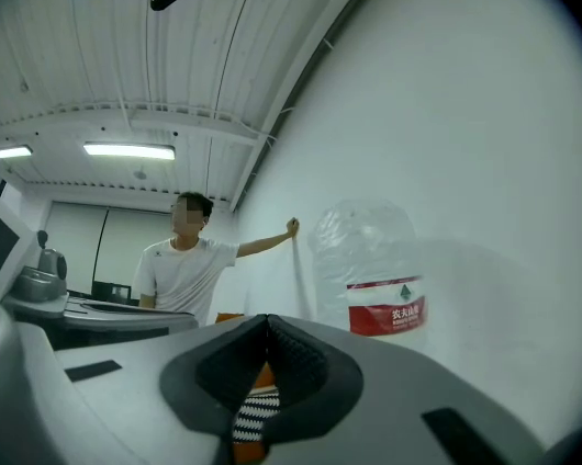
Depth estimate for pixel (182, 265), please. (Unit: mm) 782 millimetres from the camera.
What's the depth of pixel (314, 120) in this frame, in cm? About 104.6 centimetres from the camera.
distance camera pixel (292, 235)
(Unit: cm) 111.9 centimetres or so.
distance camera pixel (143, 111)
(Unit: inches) About 44.4 inches from the camera.
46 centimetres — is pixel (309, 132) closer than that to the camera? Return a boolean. false
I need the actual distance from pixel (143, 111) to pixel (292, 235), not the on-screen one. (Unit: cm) Around 205.7 centimetres.
